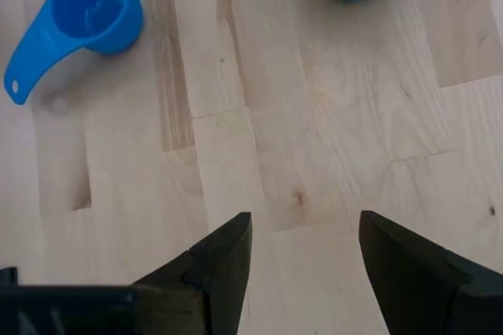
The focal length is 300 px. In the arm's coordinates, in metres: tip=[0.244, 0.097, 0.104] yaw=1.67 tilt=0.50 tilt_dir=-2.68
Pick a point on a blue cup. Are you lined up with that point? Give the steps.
Blue cup: at (97, 24)
Going straight down, the gripper lands at: (319, 213)
Gap right in the picture ~ -0.183 m
Gap up in the picture ~ 0.156 m
Picture right, in the arm's axes = (cos(yaw), sin(yaw)) = (cos(1.67), sin(1.67)) = (-0.099, 0.995)
Picture up, in the arm's axes = (-sin(yaw), cos(yaw)) = (-0.995, -0.099)
Move = gap right * picture right + gap up * picture up = -0.183 * (-0.099, 0.995) + 0.156 * (-0.995, -0.099) = (-0.137, -0.198) m
Goal = tip + move = (0.244, 0.097) + (-0.137, -0.198) = (0.107, -0.101) m
Distance to move = sqrt((-0.137)**2 + (-0.198)**2) = 0.241 m
Lined up (within 0.02 m)? 0.241 >= 0.02, so no
